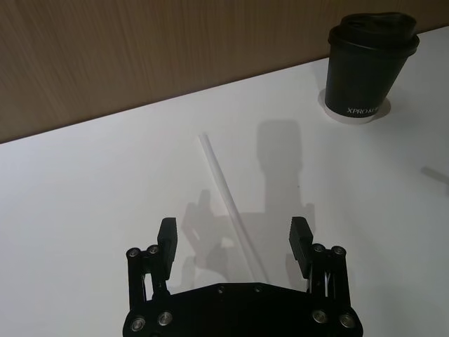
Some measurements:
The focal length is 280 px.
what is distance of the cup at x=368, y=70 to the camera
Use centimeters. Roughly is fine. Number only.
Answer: 28
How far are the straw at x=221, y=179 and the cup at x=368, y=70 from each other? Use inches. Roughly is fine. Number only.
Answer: 7
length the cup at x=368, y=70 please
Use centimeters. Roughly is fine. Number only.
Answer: 11
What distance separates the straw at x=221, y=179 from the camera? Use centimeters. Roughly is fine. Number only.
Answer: 28
